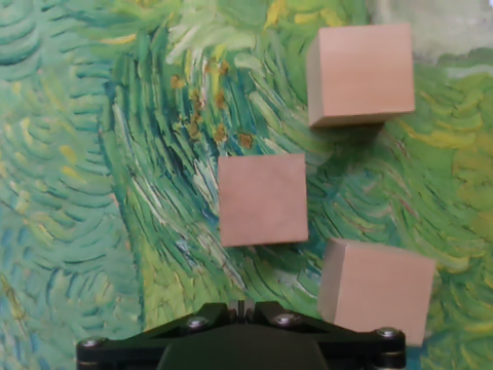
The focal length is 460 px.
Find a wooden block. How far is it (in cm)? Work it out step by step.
Location: (377, 276)
Endpoints: (321, 282), (430, 300)
Apparent size = sqrt((430 - 321)^2 + (300 - 282)^2) = 110 px
Physical size: about 7.5 cm
Depth = focal length * physical size / apparent size = 460 * 7.5 / 110 = 31.4 cm
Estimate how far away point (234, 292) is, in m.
0.36
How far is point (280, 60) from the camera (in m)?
0.36
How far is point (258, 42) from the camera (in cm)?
36.0
